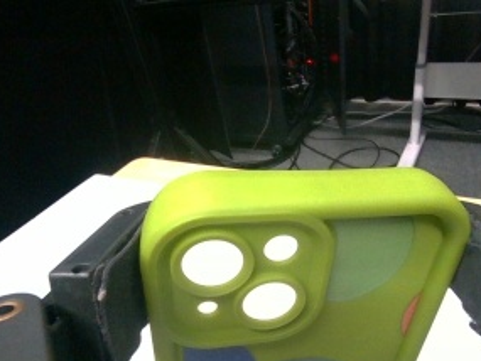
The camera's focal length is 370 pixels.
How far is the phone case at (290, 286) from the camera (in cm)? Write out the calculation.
Physical span ≈ 6.8 cm
Opposite edges: (144, 286), (446, 286)
Apparent span = 446 - 144 = 302 px
Depth = focal length · physical span / apparent span = 370 · 6.8 / 302 = 8.3 cm
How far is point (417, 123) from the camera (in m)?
1.649
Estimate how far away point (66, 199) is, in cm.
57.1
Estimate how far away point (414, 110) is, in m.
1.609
